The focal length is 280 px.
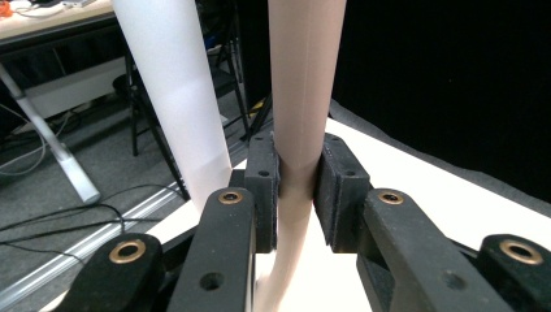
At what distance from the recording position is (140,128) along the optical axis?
4.838 ft

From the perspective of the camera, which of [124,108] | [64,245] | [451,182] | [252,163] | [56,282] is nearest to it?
[252,163]

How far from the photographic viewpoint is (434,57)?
115.4 cm

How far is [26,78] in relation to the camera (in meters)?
1.255

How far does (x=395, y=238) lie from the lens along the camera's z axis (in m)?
0.061

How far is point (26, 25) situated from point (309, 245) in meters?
0.996

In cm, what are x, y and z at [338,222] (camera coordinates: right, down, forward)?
(1.9, 2.0, 8.5)

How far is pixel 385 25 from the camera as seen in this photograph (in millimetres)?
1233

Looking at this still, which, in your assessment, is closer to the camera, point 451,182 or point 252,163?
point 252,163

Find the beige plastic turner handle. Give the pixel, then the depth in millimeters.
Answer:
(302,83), 73 millimeters

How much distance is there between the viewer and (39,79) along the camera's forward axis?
130.6 centimetres

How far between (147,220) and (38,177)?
0.694 m

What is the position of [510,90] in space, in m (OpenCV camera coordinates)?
(0.856, -0.240, 1.019)

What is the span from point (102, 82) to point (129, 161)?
0.425m

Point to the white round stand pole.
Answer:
(176,91)

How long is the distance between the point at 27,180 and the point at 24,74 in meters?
0.515

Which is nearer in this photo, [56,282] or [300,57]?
[300,57]

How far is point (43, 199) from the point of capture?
1.302 m

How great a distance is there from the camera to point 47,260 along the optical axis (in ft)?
3.554
